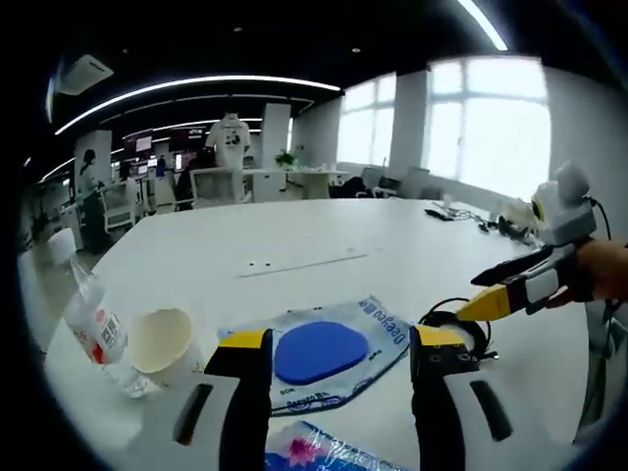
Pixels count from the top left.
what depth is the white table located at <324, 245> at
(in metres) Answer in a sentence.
The white table located at <324, 245> lies at roughly 0.50 meters from the camera.
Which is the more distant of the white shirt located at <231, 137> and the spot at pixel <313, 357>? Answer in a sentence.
Comparing the spot at pixel <313, 357> and the white shirt located at <231, 137>, the more distant object is the white shirt located at <231, 137>.
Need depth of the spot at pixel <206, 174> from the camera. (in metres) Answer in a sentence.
The camera is separated from the spot at pixel <206, 174> by 1.45 meters.
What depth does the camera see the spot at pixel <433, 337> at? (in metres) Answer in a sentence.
The range from the camera to the spot at pixel <433, 337> is 0.09 meters.
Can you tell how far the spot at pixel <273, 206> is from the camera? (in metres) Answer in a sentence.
From the viewpoint of this photo, the spot at pixel <273, 206> is 0.84 meters away.
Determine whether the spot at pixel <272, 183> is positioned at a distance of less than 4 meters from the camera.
yep
